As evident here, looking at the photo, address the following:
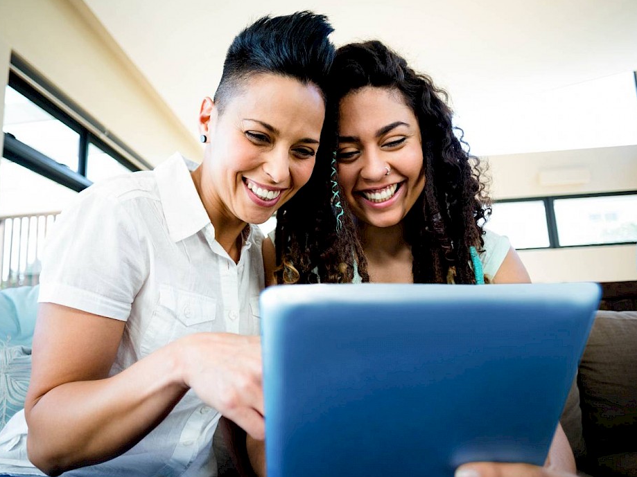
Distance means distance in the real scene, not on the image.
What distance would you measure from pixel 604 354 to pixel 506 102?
16.9ft

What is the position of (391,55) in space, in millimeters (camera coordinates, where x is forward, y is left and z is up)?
(1400, -219, 554)

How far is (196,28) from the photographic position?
3.92 meters

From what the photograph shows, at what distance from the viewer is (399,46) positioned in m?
4.42

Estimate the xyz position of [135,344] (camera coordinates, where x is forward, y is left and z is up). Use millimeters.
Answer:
(812, 336, -195)

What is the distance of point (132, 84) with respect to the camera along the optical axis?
4912mm

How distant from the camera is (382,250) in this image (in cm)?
151

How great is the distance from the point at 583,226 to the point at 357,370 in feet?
22.9

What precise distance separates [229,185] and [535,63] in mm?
5122

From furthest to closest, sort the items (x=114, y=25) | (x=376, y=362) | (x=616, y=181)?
(x=616, y=181) > (x=114, y=25) > (x=376, y=362)

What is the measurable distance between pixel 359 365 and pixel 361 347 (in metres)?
0.02

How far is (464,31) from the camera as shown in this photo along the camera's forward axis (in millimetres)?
4300

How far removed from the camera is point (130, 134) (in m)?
4.93

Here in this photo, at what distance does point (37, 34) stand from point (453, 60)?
3.79m

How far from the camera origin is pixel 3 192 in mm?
3104

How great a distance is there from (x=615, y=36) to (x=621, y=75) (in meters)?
1.89

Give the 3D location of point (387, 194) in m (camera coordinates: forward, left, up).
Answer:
(1.32, -0.19, 0.13)

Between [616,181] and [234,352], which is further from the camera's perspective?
[616,181]

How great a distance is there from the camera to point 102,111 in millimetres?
4215

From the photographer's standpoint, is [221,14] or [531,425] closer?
[531,425]

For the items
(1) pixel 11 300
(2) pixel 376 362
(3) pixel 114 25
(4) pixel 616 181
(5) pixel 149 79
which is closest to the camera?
(2) pixel 376 362

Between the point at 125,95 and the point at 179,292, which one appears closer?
the point at 179,292

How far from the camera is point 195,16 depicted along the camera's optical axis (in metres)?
3.77
